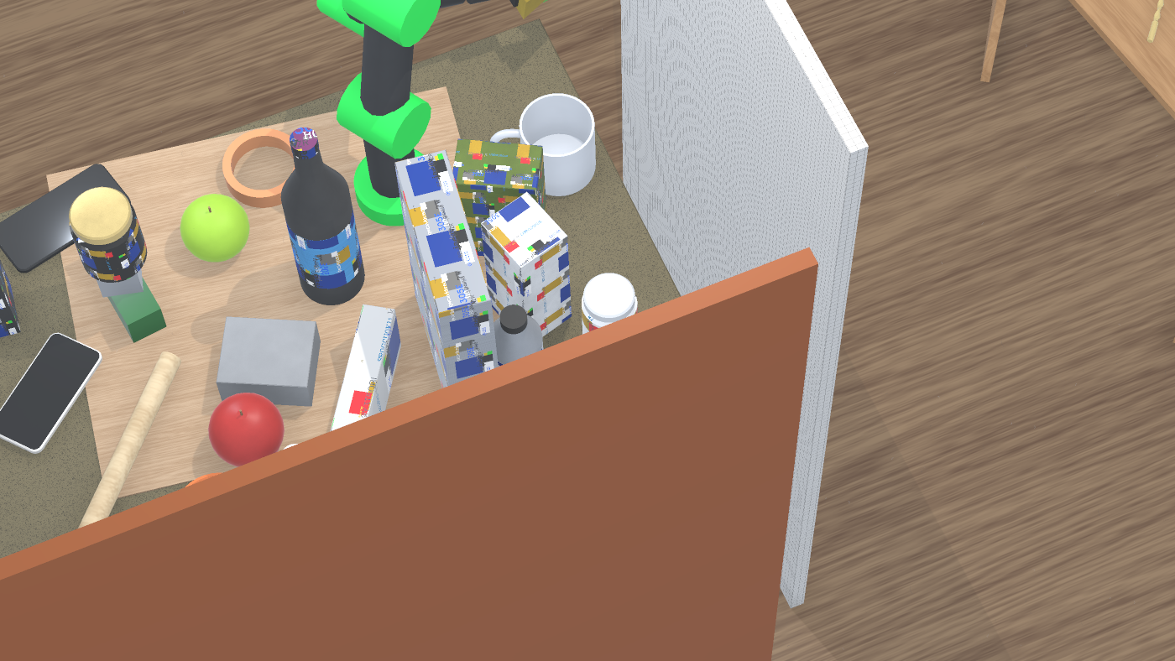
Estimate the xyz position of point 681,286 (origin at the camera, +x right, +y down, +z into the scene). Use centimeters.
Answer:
(12.8, -6.0, 359.5)

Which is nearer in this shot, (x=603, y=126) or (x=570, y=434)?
(x=570, y=434)

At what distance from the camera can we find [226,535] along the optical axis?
2464 mm

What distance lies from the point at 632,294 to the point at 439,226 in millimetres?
258

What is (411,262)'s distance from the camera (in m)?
2.978

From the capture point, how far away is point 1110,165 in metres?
4.016

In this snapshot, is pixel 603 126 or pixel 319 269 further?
pixel 603 126

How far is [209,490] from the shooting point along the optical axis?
239.3 centimetres

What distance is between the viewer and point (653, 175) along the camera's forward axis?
3507 mm

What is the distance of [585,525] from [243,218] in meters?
0.587

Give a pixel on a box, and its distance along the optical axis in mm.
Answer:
(528,262), 2876 mm

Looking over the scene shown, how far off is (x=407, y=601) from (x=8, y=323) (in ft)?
2.039

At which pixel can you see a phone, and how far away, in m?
[47, 392], 3.012 m

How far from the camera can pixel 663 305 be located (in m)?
2.475

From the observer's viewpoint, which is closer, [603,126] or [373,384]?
[373,384]

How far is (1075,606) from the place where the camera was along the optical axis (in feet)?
12.066

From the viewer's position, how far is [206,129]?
407.6 centimetres

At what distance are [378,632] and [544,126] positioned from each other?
2.244ft

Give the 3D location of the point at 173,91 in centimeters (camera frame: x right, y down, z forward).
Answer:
(-64.5, -37.2, 411.0)
